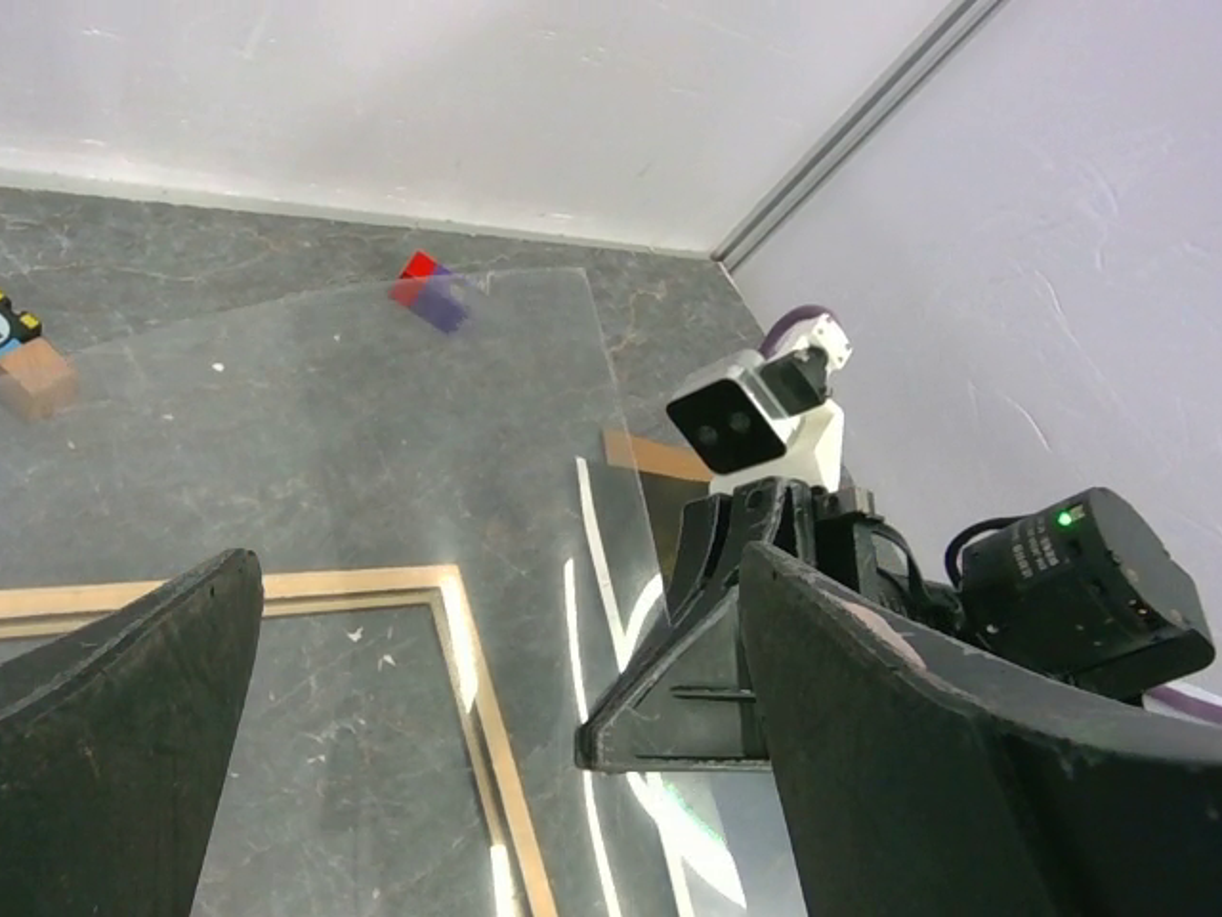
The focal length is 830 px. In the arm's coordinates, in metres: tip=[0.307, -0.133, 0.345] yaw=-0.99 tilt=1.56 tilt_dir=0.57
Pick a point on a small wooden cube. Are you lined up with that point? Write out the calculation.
Small wooden cube: at (37, 377)
Where the gripper would land if it went straight down: (167, 899)
Gap right in the picture ≈ -0.134 m
Gap up in the picture ≈ 0.244 m
Picture right, in the arm's axes = (cos(yaw), sin(yaw)) = (cos(-0.99), sin(-0.99)) = (0.549, -0.836)
Picture up, in the arm's axes = (-sin(yaw), cos(yaw)) = (0.836, 0.549)
Move = gap right × picture right + gap up × picture up = -0.134 × (0.549, -0.836) + 0.244 × (0.836, 0.549) = (0.130, 0.246) m
New position = tip + move = (0.307, -0.133) + (0.130, 0.246) = (0.437, 0.113) m
Distance to move = √(0.130² + 0.246²) = 0.278 m
Lined up (within 0.02 m)? 0.278 ≥ 0.02, so no
